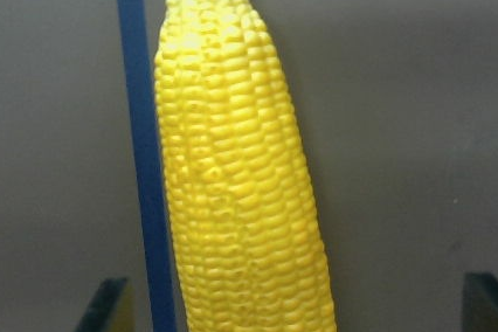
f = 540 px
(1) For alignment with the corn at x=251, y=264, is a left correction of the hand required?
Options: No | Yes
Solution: Yes
